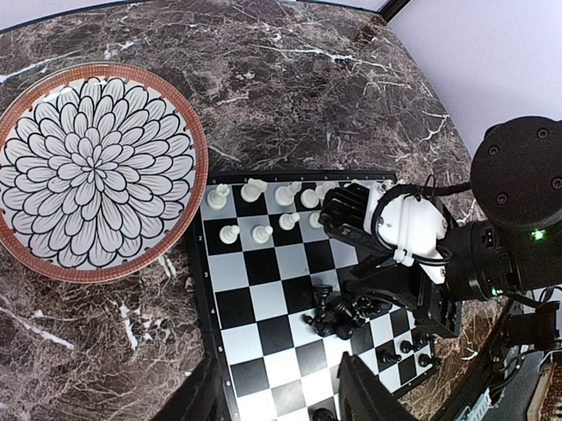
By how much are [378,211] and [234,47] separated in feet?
1.019

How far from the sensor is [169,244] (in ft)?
0.732

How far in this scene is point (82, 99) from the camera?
9.47 inches

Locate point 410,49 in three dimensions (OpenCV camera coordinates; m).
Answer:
(0.352, -0.416, 0.643)

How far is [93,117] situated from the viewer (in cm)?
24.7

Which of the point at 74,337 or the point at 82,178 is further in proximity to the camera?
the point at 82,178

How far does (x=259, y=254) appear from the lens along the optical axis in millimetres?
273

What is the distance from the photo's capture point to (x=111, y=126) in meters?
0.253

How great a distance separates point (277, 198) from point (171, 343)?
0.166m

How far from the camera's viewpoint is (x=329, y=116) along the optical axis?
1.277 feet

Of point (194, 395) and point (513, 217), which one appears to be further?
point (513, 217)

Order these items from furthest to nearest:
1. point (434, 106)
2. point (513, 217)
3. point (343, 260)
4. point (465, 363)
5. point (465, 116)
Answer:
1. point (465, 116)
2. point (434, 106)
3. point (465, 363)
4. point (343, 260)
5. point (513, 217)

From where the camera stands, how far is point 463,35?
51.7 cm

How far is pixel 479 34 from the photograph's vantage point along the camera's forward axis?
48.3 cm

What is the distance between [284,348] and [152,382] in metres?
0.121

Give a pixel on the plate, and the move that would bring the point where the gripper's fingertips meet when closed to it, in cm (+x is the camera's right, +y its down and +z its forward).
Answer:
(97,167), offset (-16.0, -9.3, 14.6)

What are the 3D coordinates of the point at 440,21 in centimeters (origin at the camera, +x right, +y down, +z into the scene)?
(40.0, -45.5, 54.5)

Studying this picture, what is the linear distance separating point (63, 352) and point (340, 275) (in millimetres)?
272
